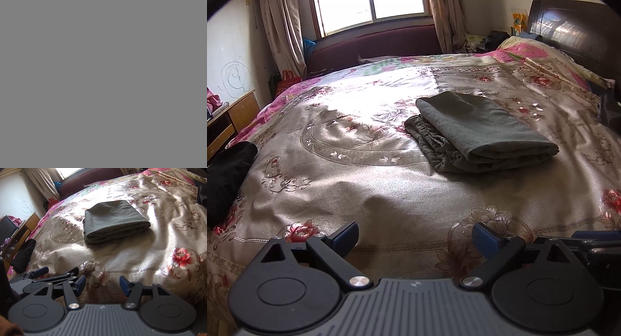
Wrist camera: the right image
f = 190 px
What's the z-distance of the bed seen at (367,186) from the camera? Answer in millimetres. 232 millimetres
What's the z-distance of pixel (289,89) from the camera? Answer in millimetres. 1011 millimetres
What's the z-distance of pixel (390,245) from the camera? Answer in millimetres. 182 millimetres
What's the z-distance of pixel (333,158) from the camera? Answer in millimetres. 324 millimetres
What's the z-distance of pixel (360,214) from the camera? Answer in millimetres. 210 millimetres
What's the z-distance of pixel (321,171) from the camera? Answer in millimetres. 301 millimetres
